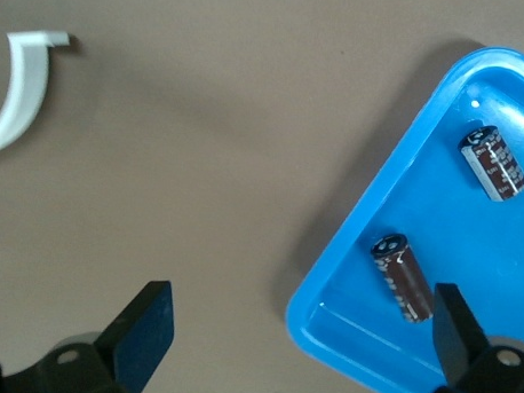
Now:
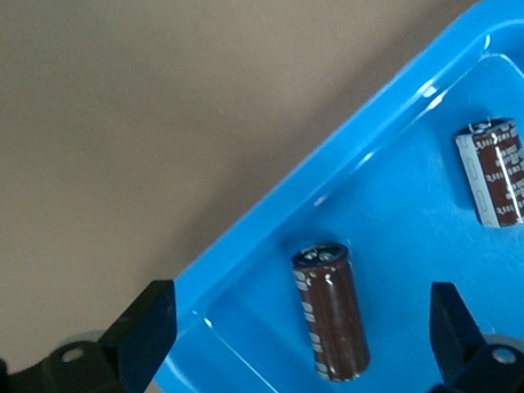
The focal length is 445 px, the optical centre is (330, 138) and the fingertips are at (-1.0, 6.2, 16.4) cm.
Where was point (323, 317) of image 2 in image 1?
[401, 284]
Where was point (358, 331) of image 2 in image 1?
[426, 287]
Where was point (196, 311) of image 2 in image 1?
[316, 301]
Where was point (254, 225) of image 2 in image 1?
[344, 239]
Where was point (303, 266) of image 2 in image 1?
[380, 256]
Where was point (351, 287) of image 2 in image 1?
[414, 260]
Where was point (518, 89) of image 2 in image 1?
[497, 102]
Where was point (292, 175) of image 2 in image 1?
[362, 199]
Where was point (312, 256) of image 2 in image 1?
[383, 246]
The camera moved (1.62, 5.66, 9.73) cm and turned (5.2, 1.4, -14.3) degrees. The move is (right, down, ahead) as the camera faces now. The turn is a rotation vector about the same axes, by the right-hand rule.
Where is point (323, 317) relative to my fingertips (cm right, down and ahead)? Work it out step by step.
Match in image 1: (401, 284)
Lens distortion: small
Without the rotation = (401, 284) rotated by (-5.2, -1.4, 14.3) degrees = (348, 342)
Parallax in x = 348 - 323 = 25 px
Pixels from centre = 348 - 330 = 18 px
Depth = (focal length * move right - pixels from centre * move ahead) / parallax = (445 * 1.62 - 18 * 9.73) / 25 = (720.9 - 175.14) / 25 = 545.76 / 25 = 21.8 cm
Right of the camera = (x - centre x) * depth / focal length = (323 - 330) * 21.8 / 445 = -0.3 cm
Down from the camera = (y - centre y) * depth / focal length = (317 - 138) * 21.8 / 445 = 8.8 cm
From the fingertips = (right, down, depth) - fingertips = (-0.3, 8.8, 21.8) - (-1.0, 6.2, 16.4) = (0.7, 2.6, 5.4) cm
If I closed now, would that point be between the fingertips? no
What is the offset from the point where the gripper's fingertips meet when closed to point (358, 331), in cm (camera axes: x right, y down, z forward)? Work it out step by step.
Match in image 1: (426, 287)
Lens distortion: small
Without the rotation = (426, 287) rotated by (-5.2, -1.4, 14.3) degrees = (372, 351)
Parallax in y = 351 - 331 = 20 px
Pixels from centre = 351 - 138 = 213 px
Depth = (focal length * move down - pixels from centre * move ahead) / parallax = (445 * 5.66 - 213 * 9.73) / 20 = (2518.7 - 2072.49) / 20 = 446.21 / 20 = 22.3 cm
Right of the camera = (x - centre x) * depth / focal length = (358 - 330) * 22.3 / 445 = 1.4 cm
Down from the camera = (y - centre y) * depth / focal length = (331 - 138) * 22.3 / 445 = 9.7 cm
From the fingertips = (right, down, depth) - fingertips = (1.4, 9.7, 22.3) - (-1.0, 6.2, 16.4) = (2.4, 3.5, 5.9) cm
If I closed now, would that point be between the fingertips? no
